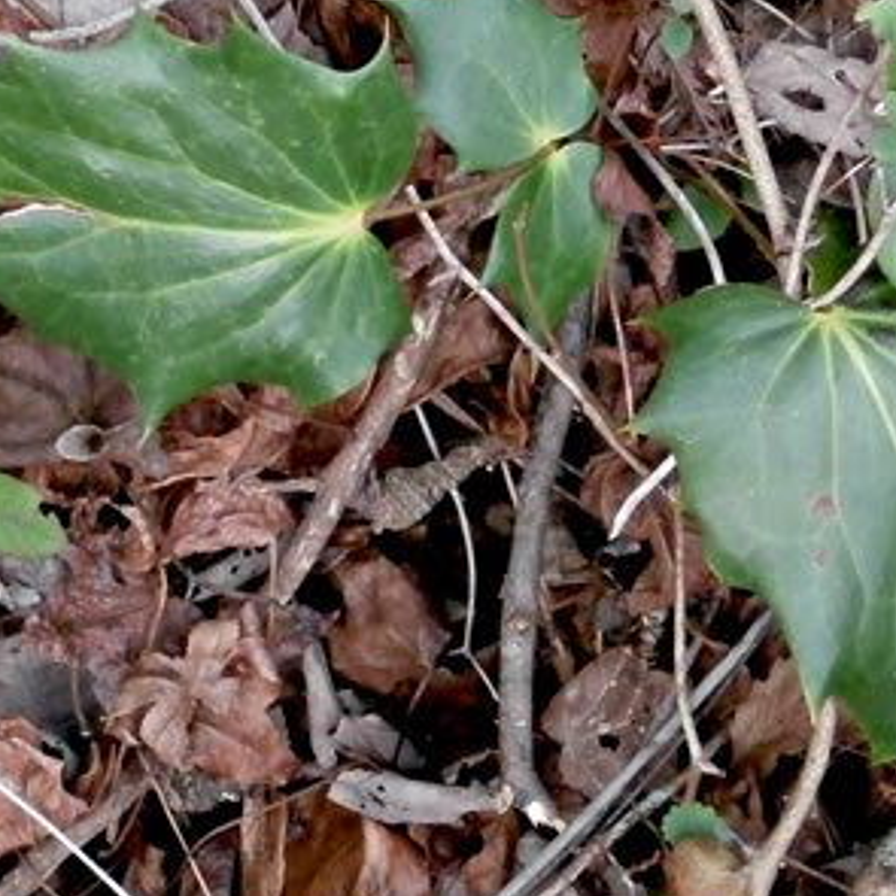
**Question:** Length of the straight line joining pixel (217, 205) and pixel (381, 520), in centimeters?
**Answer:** 9.9

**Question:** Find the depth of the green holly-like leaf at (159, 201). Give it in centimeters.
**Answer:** 46.4

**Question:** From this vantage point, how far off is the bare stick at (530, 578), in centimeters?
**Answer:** 52.0

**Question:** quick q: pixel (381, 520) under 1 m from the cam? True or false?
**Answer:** True.

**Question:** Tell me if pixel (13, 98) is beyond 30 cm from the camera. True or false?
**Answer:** True.

